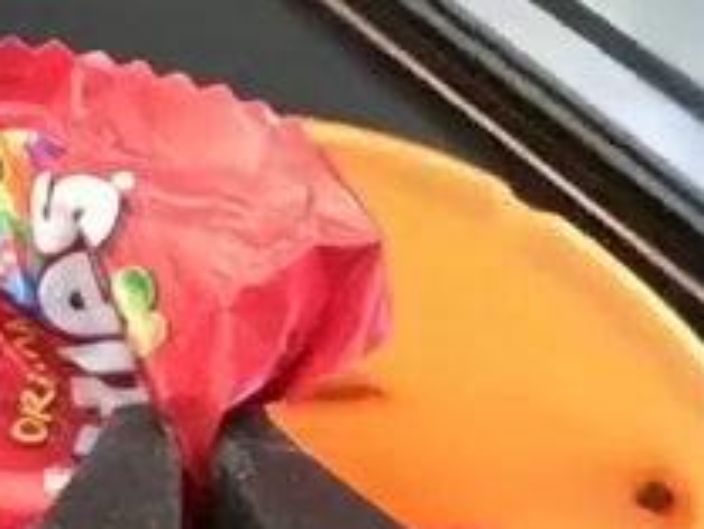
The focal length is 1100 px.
Taking depth into account, what's the distance between pixel (186, 149) and pixel (550, 325)?

Around 0.14 meters.

How far does the red candy packet seen at (35, 315) sit from pixel (389, 197)?

Somewhere around 0.14 meters.

what depth is pixel (550, 325) at

About 0.24 meters.

Can you tell how far pixel (655, 203) is from the camera?

Roughly 0.44 meters.

Pick the nearer of the red candy packet seen at (35, 315) and pixel (473, 99).

That's the red candy packet seen at (35, 315).

